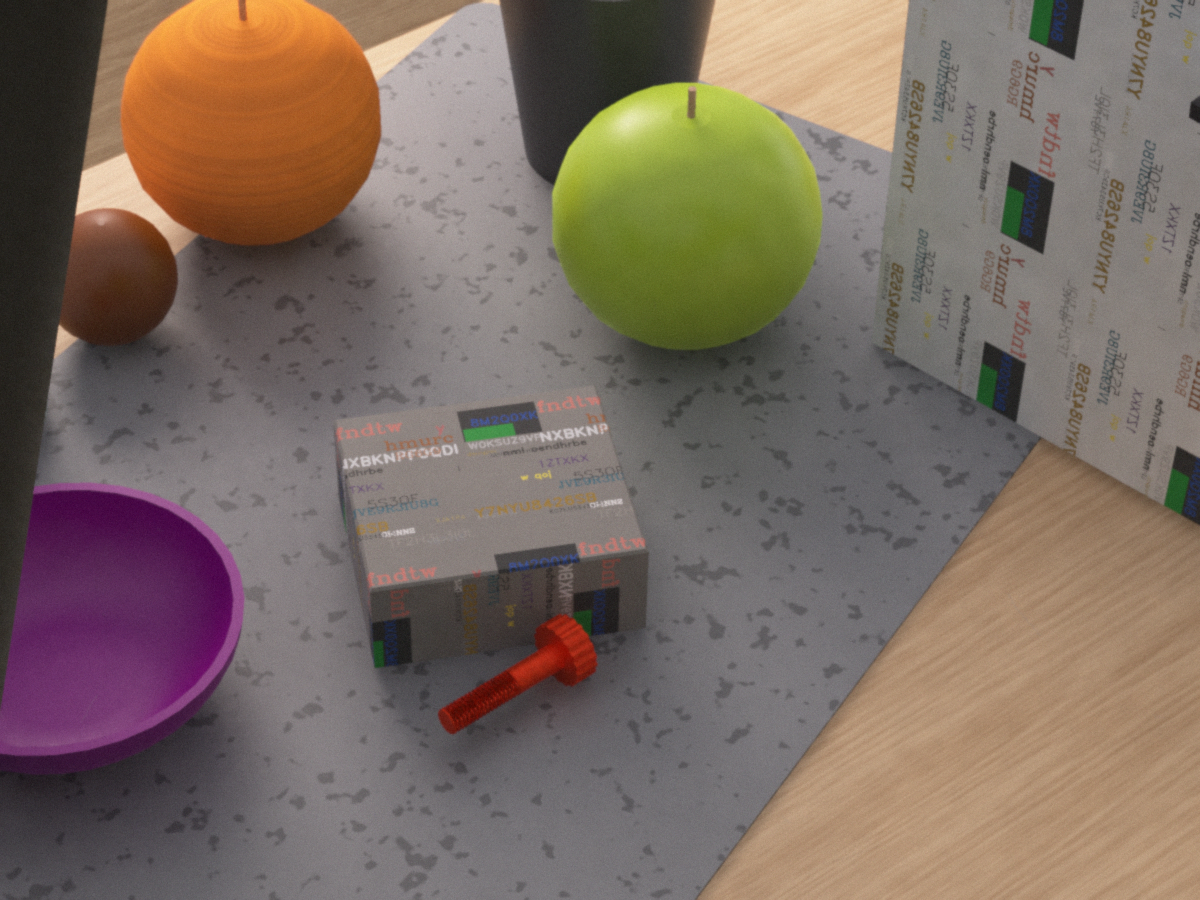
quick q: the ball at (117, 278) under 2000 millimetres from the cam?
yep
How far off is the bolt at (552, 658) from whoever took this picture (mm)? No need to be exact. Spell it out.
seven hundred seventy-two millimetres
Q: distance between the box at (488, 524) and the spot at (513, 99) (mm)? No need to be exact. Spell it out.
two hundred forty-four millimetres
